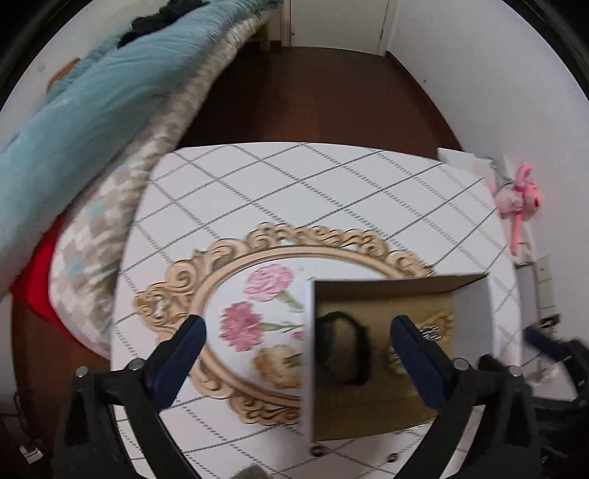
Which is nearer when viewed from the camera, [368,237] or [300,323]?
[300,323]

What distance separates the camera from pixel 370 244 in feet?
0.79

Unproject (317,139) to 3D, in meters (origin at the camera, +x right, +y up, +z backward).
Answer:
(0.092, 0.484, -0.904)

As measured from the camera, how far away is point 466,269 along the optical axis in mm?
231

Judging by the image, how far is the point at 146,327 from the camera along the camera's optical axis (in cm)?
20.0

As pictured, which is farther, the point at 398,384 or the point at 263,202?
the point at 263,202

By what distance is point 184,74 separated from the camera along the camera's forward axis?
0.33 metres

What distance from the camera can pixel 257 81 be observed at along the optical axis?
1.10m

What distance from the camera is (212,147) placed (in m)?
0.29

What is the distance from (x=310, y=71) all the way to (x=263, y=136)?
0.78 meters

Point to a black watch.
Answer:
[342,346]

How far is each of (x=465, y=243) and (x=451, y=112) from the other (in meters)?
1.13

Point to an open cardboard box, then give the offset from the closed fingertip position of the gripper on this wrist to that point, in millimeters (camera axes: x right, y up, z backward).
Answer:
(383, 291), offset (77, -2, -57)

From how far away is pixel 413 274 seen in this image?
0.23 meters

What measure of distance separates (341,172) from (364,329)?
0.633 feet

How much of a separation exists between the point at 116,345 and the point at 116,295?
6.2 centimetres

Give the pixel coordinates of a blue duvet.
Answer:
(74, 122)

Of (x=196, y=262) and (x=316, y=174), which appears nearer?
(x=196, y=262)

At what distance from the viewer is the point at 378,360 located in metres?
0.19

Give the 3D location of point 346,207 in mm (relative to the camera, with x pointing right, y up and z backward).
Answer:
(58, 50, -257)
